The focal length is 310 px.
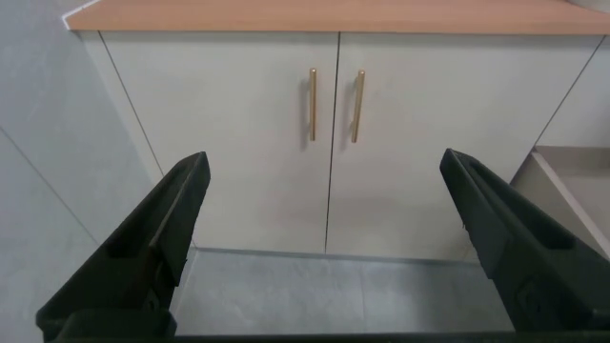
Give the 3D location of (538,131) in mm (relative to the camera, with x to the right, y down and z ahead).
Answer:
(470, -93, 620)

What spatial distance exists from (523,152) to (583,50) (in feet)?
0.717

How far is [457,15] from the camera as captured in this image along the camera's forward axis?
53.3cm

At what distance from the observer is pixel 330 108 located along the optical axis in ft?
2.011

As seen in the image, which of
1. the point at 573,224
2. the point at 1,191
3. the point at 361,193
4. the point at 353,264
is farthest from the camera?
the point at 353,264

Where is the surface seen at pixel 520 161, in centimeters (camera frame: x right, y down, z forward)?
(47.3, -3.4, 67.4)

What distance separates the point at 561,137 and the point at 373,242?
0.524 meters

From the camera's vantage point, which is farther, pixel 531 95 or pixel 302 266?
pixel 302 266

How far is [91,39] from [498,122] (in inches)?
30.57

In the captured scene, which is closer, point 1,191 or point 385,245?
point 1,191

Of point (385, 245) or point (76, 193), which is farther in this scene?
point (385, 245)

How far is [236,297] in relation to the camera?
3.317ft

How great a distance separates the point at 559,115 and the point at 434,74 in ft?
0.901

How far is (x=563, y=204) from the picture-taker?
22.59 inches

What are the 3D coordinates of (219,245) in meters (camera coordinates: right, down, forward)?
(-0.270, 0.217, 0.989)

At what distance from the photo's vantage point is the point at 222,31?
20.35 inches

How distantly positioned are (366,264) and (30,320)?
89.0 cm

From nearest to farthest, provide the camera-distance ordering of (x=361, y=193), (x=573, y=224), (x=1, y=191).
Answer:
(x=1, y=191) < (x=573, y=224) < (x=361, y=193)

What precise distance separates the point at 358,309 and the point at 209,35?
2.830ft

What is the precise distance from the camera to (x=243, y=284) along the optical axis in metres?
1.046

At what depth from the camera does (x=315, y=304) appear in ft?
3.251

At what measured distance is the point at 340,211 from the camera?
0.842 m

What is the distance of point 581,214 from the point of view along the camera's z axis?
541 mm
